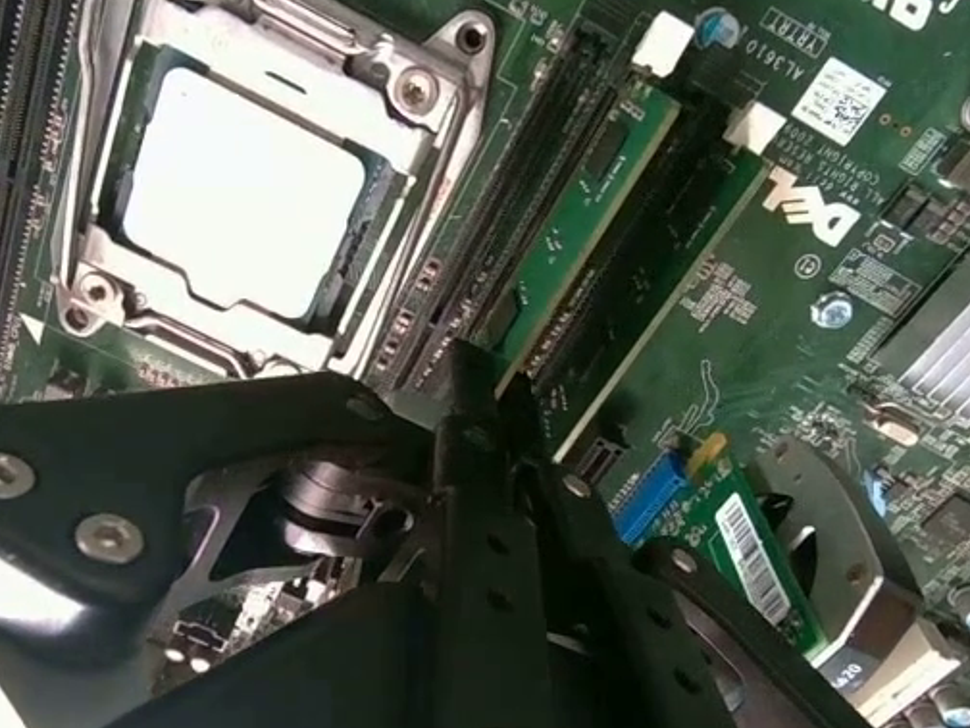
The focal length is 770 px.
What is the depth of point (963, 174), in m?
0.142
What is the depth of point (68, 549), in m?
0.070
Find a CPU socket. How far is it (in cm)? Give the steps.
Pixel: (266, 164)
Edge pixels: (72, 145), (442, 206)
Apparent size = √((442 - 72)² + (206 - 145)²) = 375 px
Actual size ≈ 7.8 cm
Depth = focal length × actual size / apparent size = 770 × 7.8 / 375 = 16.0 cm
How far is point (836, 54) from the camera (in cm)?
13.8
